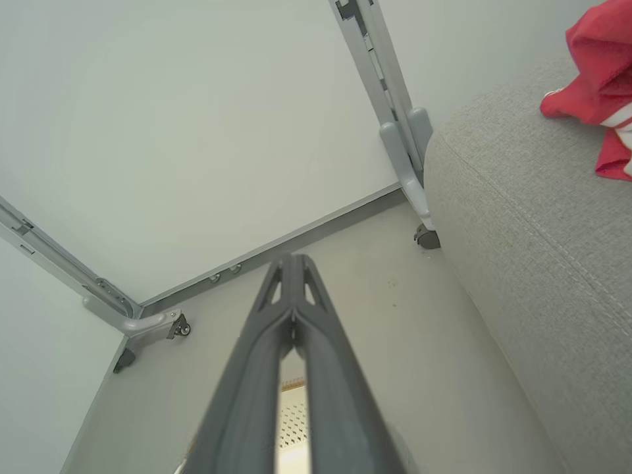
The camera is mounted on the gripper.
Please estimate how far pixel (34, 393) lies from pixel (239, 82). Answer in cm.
84.5
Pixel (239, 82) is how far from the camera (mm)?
674
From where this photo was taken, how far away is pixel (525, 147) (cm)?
32.4
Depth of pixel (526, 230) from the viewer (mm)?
286
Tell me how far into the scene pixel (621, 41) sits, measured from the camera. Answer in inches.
7.9
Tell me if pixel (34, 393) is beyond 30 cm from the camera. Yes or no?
yes
